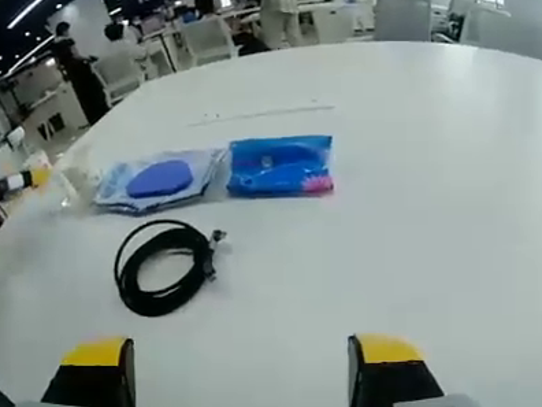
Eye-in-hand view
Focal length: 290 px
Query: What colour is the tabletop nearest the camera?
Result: The tabletop is white.
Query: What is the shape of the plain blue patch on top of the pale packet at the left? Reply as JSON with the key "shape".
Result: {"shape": "oval"}
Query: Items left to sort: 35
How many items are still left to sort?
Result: 35 items
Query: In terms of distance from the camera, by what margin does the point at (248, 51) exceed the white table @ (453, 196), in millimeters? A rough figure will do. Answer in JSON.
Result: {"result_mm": 2022}
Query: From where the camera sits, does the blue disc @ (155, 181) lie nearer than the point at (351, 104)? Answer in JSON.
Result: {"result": true}
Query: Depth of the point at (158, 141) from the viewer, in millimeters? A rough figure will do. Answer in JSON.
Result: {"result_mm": 545}
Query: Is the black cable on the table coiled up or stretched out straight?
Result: coiled up
